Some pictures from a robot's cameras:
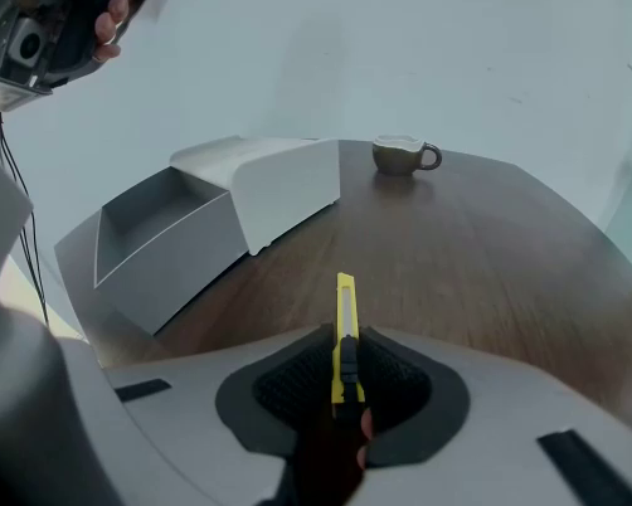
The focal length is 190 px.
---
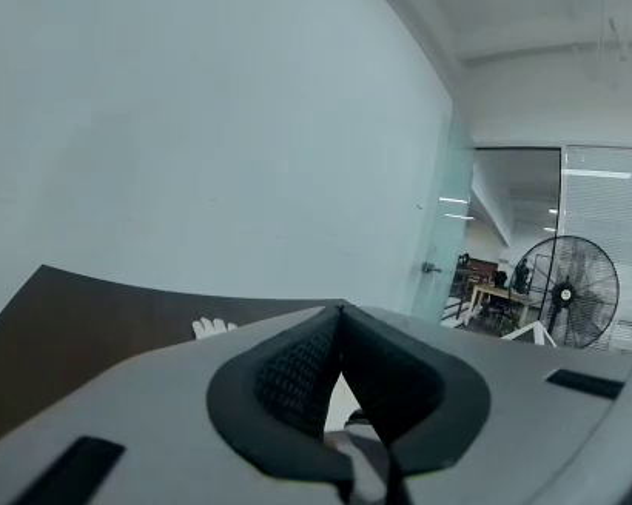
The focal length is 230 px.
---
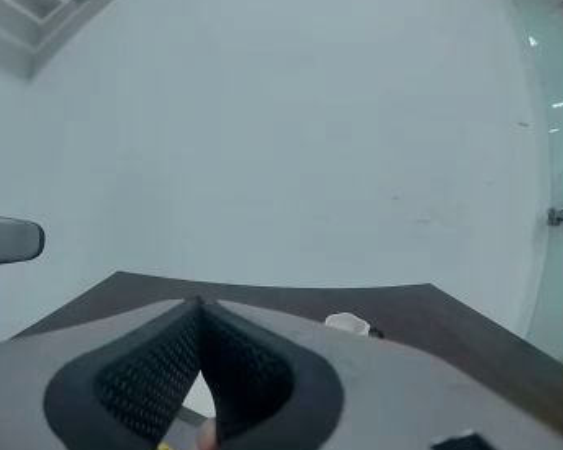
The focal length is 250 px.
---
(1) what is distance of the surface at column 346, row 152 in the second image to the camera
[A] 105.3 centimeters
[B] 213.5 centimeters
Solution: A
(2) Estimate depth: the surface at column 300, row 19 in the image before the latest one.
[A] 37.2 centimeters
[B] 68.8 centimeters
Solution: B
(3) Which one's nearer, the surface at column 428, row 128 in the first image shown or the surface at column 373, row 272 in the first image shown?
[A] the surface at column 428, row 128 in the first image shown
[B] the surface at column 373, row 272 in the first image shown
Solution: B
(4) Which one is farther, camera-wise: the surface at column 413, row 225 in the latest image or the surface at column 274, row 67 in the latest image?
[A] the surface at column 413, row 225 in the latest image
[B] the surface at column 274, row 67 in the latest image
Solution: A
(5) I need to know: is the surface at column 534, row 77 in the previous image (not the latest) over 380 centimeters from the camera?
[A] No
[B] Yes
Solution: A
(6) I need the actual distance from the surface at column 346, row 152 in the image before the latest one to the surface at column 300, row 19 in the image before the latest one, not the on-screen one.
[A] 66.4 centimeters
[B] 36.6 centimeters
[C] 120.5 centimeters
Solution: A
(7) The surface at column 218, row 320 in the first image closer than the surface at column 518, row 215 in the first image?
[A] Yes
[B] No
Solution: A
